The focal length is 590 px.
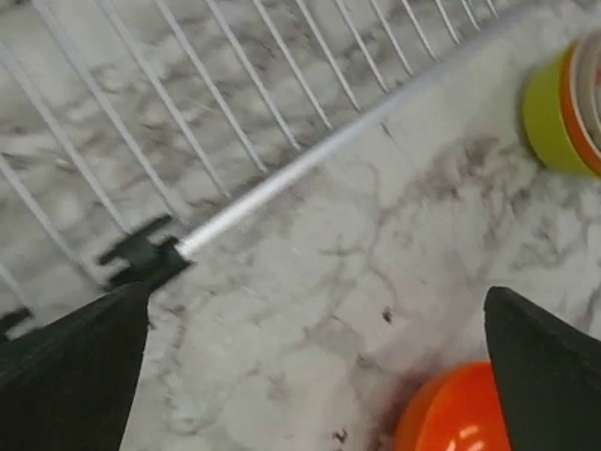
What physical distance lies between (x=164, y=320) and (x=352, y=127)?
0.547 feet

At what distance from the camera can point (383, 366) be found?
0.371 m

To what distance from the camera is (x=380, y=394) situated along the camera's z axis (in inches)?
14.49

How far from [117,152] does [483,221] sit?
0.261 meters

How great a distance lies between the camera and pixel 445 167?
413mm

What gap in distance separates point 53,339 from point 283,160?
0.248 m

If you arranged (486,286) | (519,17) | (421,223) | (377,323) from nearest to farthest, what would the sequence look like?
(377,323) → (421,223) → (486,286) → (519,17)

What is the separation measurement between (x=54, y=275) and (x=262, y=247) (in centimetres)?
10.8

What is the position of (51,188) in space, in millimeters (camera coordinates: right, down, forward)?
(-116, -17, 283)

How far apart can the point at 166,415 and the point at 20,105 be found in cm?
16.4

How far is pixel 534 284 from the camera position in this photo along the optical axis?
0.450 metres

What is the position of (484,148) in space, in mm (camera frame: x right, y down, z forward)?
(139, -58, 435)

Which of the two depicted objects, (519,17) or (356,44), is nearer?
(356,44)

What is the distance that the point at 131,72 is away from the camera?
307 millimetres

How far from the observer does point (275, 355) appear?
0.334 meters

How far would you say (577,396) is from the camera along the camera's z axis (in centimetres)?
8.8

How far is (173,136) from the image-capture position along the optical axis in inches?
12.42

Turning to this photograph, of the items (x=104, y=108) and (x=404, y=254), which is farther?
(x=404, y=254)

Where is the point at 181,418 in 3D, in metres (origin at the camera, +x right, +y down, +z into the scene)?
(-0.060, 0.098, 0.304)

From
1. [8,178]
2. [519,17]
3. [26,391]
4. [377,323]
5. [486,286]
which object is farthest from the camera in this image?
[519,17]

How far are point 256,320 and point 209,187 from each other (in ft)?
0.256

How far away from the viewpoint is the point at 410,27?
0.408 meters

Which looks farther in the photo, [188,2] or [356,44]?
[356,44]
